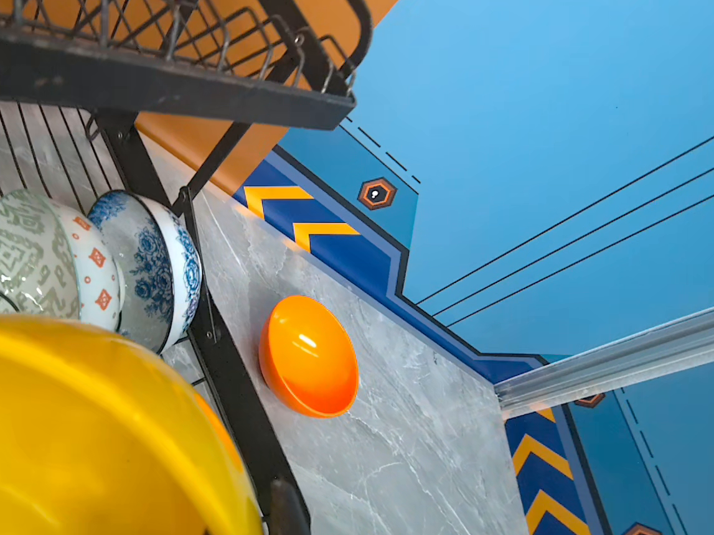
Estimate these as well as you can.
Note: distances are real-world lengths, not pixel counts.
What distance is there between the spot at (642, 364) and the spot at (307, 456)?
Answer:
54.1 centimetres
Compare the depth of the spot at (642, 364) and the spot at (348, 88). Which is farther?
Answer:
the spot at (642, 364)
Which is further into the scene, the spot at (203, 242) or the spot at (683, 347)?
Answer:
the spot at (683, 347)
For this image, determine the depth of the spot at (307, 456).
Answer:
41.1 centimetres
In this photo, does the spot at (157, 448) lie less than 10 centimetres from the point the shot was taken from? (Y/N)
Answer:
Y
